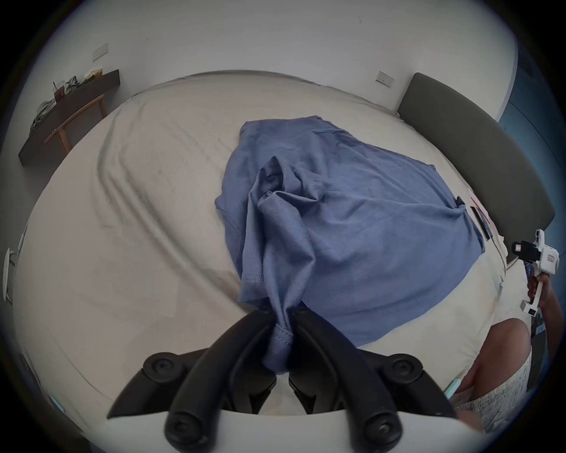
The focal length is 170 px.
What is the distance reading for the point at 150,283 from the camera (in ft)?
0.38

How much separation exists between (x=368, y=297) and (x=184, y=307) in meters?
0.17

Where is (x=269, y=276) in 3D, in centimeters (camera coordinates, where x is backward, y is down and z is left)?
(-11.6, 3.5, 1.0)

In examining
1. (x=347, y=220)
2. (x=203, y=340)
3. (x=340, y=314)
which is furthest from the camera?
(x=347, y=220)

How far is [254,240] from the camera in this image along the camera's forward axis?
13.7cm

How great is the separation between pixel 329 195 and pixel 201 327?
18.2cm

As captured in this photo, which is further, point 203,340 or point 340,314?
point 340,314

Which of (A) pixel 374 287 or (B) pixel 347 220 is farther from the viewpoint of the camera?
(B) pixel 347 220

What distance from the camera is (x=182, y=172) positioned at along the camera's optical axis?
195 millimetres

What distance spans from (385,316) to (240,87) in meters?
0.80

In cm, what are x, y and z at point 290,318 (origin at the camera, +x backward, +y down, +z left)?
(-8.4, 5.1, -0.4)

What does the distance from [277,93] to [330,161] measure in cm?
47.4

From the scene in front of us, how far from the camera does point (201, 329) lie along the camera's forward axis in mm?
108

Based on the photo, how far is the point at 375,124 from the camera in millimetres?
510

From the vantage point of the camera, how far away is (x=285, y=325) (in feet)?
0.27

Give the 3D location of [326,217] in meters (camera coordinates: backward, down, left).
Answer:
(-0.169, -0.010, -0.045)

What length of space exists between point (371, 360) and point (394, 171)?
0.36 m

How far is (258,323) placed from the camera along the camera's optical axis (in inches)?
3.06

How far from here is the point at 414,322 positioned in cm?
13.4

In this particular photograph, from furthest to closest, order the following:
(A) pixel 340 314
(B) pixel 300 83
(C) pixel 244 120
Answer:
(B) pixel 300 83 > (C) pixel 244 120 > (A) pixel 340 314

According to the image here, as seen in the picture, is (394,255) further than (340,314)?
Yes

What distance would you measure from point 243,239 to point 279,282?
0.05 m

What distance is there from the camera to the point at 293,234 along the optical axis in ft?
0.41
